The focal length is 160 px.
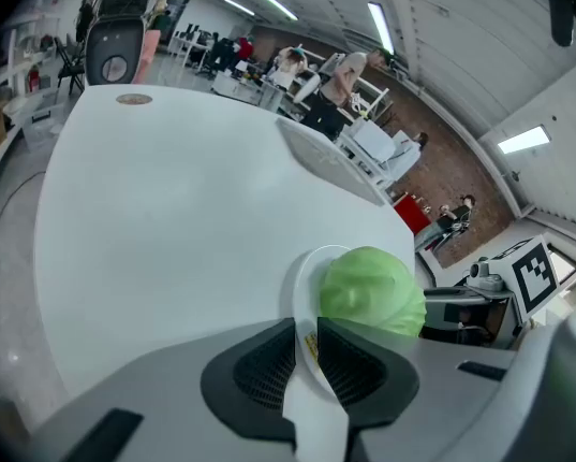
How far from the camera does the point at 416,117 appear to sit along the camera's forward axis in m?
2.578

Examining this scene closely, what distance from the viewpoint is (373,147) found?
135.3cm

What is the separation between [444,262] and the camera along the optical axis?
2.835m

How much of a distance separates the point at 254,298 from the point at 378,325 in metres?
0.090

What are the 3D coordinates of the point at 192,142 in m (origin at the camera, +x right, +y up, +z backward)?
(-0.121, 0.111, -0.179)

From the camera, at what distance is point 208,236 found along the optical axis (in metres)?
0.124

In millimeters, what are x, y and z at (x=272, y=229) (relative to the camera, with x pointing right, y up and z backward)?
(-15, 2, -166)

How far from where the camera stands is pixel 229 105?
12.41 inches

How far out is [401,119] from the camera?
280.2 centimetres

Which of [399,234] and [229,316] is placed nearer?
[229,316]

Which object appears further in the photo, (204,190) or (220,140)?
(220,140)

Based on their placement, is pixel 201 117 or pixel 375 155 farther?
pixel 375 155

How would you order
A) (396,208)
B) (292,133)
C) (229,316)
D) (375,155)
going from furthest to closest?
(396,208), (375,155), (292,133), (229,316)

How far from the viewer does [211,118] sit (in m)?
0.239

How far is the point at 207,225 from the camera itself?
0.130 m

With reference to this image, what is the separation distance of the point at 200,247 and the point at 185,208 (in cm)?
3.9

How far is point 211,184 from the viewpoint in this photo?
15.8cm

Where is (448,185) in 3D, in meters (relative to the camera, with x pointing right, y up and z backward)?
(3.491, 1.061, -2.518)

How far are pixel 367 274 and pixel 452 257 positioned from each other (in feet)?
15.204

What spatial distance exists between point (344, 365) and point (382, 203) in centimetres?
52.2

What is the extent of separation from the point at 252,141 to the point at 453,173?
4353 millimetres

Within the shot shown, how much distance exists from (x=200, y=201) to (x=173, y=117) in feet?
0.557

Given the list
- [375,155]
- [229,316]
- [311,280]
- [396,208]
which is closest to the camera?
[229,316]
